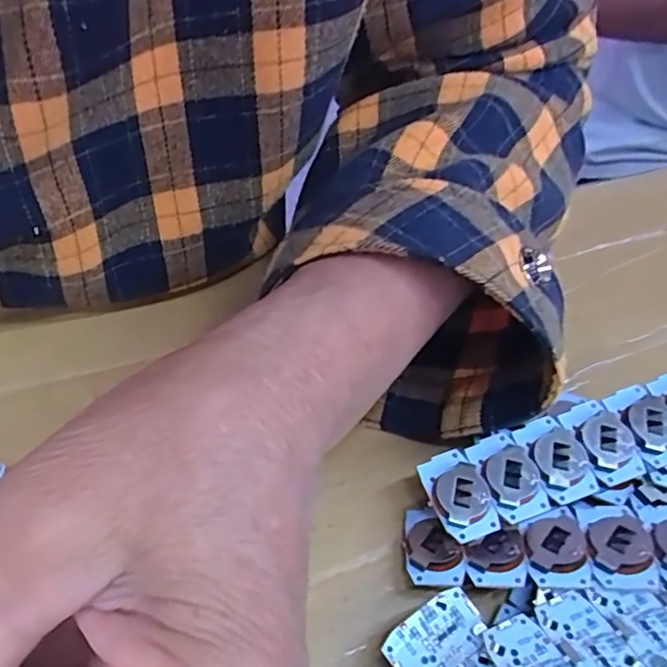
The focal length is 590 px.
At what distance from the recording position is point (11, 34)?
15.7 cm

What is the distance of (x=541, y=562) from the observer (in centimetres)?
18.1

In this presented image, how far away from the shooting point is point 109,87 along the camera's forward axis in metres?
0.181

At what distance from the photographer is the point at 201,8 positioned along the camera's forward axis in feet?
0.605

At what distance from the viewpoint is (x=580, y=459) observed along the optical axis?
0.200m

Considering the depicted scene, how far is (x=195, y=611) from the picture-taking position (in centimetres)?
9.2

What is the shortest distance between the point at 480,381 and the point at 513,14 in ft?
0.445

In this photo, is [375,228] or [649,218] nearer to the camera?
[375,228]

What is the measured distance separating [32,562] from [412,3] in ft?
0.702

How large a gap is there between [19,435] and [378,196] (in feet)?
0.477

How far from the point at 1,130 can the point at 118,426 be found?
0.354ft

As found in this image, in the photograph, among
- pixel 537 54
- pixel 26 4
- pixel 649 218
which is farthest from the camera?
pixel 649 218

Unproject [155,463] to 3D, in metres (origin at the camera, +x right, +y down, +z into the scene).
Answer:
(-0.033, 0.025, 0.104)

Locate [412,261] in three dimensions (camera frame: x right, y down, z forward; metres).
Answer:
(0.020, -0.018, 0.165)

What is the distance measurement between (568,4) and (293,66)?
125 millimetres

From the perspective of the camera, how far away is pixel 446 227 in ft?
0.574

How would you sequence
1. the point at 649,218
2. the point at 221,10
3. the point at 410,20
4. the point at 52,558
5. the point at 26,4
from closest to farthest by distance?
1. the point at 52,558
2. the point at 26,4
3. the point at 221,10
4. the point at 410,20
5. the point at 649,218

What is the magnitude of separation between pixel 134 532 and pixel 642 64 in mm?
824

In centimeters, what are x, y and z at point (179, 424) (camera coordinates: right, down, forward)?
(-3.0, 1.8, 11.0)

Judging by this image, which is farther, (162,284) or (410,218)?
(162,284)

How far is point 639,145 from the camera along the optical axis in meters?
0.813

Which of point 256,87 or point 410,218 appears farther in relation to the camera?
point 256,87

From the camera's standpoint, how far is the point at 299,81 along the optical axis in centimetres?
19.9
